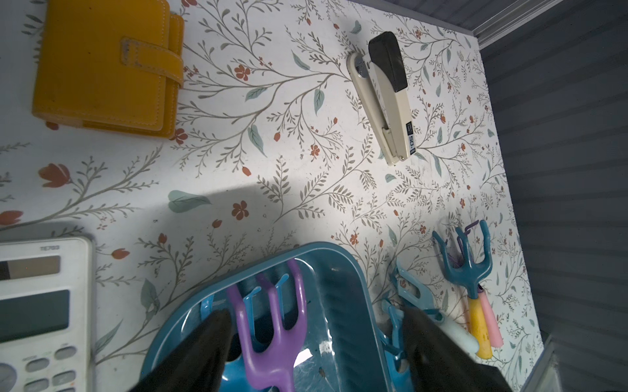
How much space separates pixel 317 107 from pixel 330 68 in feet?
0.189

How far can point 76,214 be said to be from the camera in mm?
154

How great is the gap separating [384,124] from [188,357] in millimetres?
308

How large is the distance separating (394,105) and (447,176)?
0.192 m

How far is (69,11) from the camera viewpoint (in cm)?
14.9

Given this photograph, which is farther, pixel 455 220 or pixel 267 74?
pixel 455 220

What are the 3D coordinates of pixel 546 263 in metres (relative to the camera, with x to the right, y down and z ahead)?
(0.553, 0.149, 0.520)

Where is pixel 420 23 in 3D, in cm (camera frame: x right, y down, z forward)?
(19.0, -28.8, 39.0)

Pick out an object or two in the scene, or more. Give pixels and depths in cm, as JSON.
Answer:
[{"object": "yellow wallet", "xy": [105, 67], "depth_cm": 15.5}]

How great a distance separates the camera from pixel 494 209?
458 mm

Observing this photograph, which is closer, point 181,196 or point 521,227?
point 181,196

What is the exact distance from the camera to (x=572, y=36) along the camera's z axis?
43.2 centimetres

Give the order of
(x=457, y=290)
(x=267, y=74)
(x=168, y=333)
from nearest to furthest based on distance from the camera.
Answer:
(x=168, y=333) → (x=267, y=74) → (x=457, y=290)

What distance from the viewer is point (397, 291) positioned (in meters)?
0.294

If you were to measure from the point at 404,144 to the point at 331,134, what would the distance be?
3.81 inches

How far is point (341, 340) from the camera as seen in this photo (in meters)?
0.232

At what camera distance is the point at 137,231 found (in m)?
0.170

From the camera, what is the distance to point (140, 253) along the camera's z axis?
170mm
